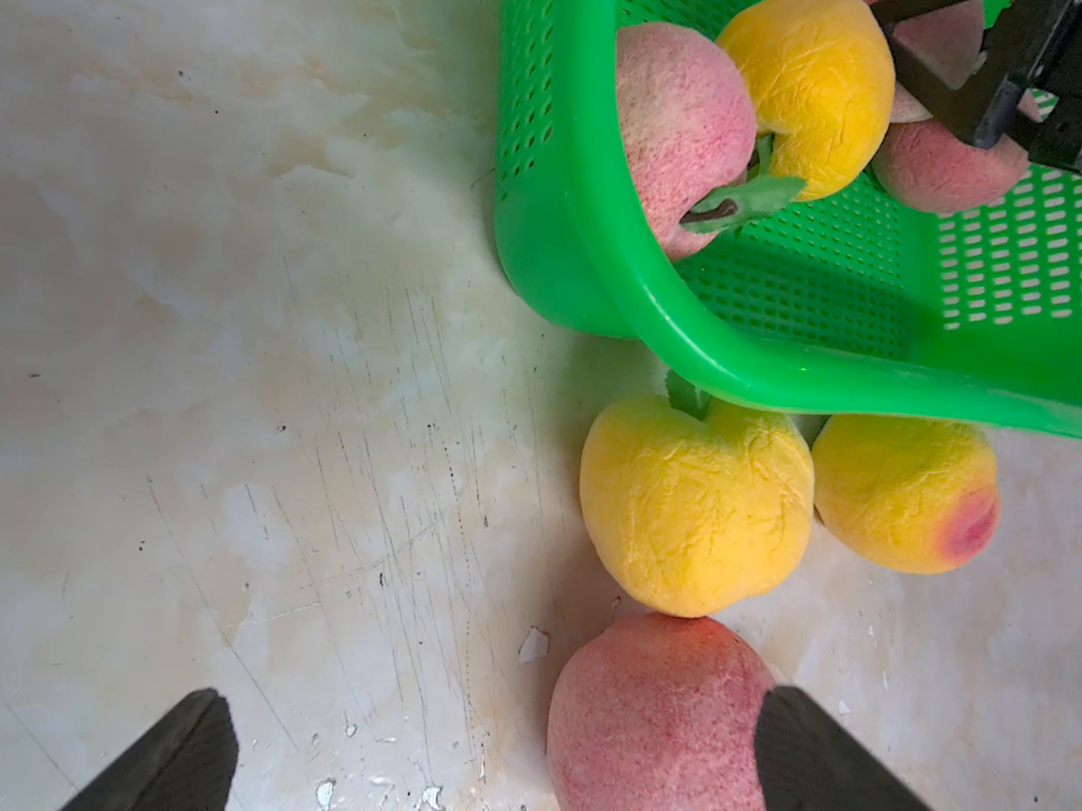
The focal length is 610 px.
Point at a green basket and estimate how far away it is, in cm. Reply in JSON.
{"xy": [863, 305], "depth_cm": 34.2}
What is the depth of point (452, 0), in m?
0.224
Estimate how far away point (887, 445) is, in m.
0.267
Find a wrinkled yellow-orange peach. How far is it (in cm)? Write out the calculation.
Position in the image: (694, 493)
Edges: (581, 502), (812, 515)
Size in pixels = √((812 - 581)² + (515 - 502)²) = 231 px
True size ≈ 7.0 cm
Depth = focal length × true size / size in pixels = 610 × 7.0 / 231 = 18.5 cm
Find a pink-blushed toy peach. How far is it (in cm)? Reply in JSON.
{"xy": [658, 696], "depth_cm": 17.5}
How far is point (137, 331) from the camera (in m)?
0.163
